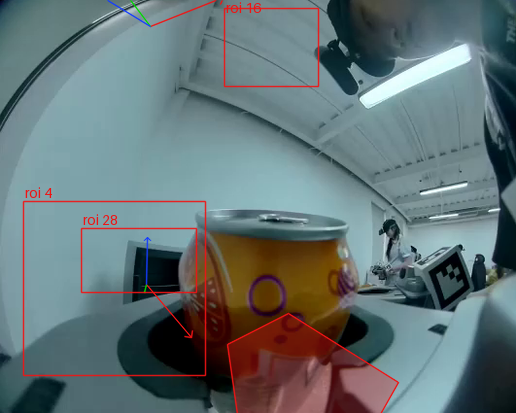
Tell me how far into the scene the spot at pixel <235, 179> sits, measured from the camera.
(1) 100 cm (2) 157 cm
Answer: (2)
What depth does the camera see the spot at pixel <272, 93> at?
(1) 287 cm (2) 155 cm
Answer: (2)
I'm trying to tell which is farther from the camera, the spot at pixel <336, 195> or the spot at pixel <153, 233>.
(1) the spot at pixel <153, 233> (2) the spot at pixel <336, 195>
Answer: (2)
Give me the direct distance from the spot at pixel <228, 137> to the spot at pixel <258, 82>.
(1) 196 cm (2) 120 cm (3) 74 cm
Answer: (3)
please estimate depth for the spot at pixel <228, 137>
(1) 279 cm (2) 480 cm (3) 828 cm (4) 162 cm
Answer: (4)
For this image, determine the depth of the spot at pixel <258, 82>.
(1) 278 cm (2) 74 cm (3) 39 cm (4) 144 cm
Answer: (4)
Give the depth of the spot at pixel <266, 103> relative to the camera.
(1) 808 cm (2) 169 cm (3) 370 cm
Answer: (2)
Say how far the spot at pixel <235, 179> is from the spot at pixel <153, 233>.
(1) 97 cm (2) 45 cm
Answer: (1)
